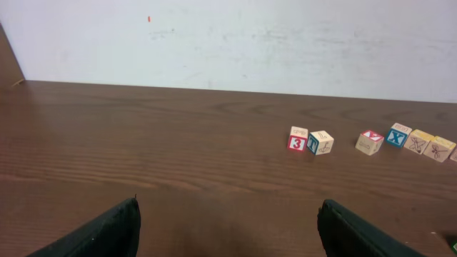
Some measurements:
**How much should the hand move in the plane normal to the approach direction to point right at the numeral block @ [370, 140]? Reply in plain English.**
It's 241 millimeters right and 119 millimeters down in the gripper's frame.

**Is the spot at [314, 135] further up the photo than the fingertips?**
Yes.

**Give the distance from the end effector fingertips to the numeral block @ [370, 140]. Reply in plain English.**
The gap is 386 millimeters.

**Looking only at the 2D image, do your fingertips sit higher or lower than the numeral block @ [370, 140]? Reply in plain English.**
The fingertips are lower in the 2D image.

